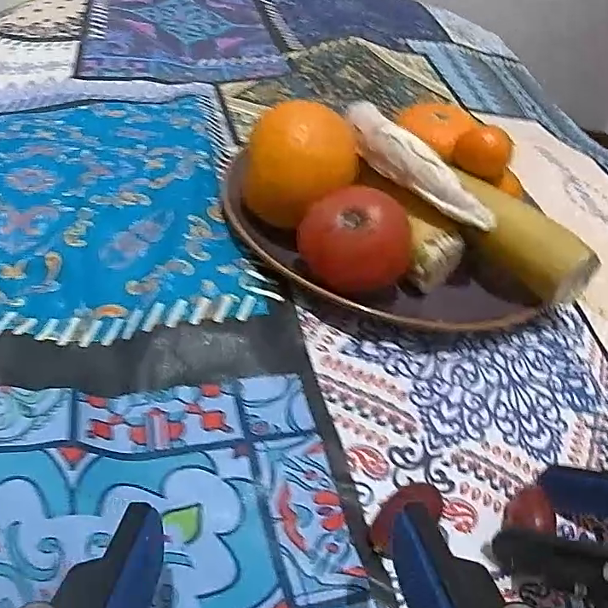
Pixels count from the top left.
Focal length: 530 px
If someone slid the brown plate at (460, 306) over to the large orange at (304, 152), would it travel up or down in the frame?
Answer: up
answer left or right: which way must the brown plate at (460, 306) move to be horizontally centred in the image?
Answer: left
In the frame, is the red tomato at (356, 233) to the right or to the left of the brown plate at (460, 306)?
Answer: left
